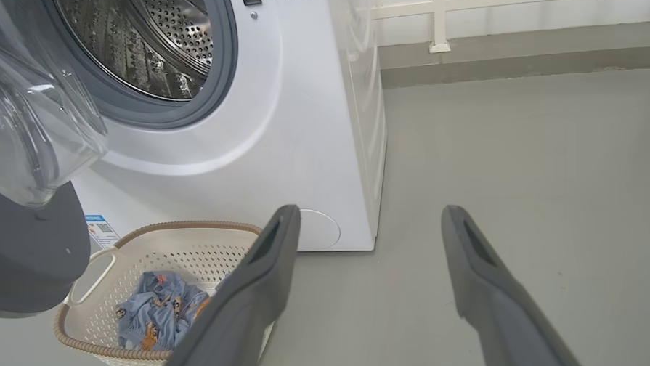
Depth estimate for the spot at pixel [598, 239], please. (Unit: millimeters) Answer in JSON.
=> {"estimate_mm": 563}
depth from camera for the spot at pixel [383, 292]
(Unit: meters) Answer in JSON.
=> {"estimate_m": 0.582}
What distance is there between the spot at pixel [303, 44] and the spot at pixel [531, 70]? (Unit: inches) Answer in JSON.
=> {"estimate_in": 37.3}
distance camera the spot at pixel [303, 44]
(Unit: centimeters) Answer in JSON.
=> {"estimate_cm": 41.0}
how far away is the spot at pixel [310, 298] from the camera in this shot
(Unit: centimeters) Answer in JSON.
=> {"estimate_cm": 60.4}
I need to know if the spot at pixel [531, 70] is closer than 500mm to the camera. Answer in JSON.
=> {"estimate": false}
